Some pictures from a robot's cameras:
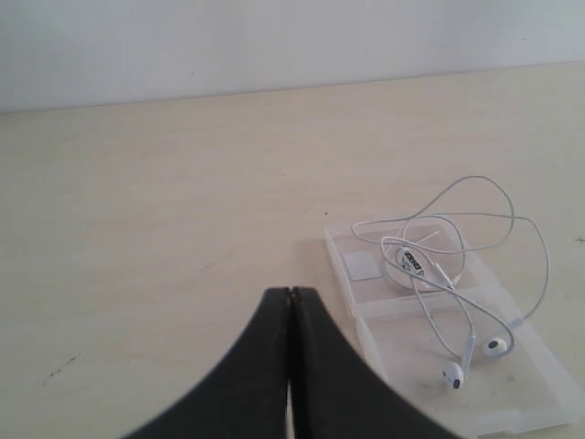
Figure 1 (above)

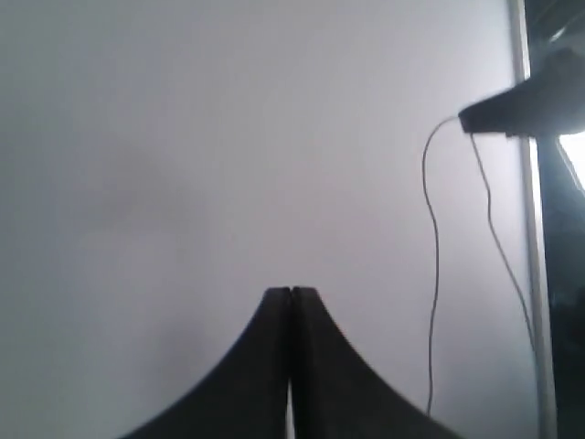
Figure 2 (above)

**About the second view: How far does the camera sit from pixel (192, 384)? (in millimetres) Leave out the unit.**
677

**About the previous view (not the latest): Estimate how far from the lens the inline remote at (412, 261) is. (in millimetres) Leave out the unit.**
394

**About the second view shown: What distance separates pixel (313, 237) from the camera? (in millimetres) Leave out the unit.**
788

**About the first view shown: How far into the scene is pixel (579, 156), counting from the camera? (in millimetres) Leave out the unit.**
515

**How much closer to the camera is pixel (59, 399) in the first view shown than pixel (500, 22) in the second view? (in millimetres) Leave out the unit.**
740

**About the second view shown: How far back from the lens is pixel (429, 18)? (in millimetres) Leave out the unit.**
946

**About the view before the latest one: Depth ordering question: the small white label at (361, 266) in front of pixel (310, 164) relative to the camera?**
Yes

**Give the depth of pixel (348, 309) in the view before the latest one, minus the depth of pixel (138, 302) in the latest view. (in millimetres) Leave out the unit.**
-289

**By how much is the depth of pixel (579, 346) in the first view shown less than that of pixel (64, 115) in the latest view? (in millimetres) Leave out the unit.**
292

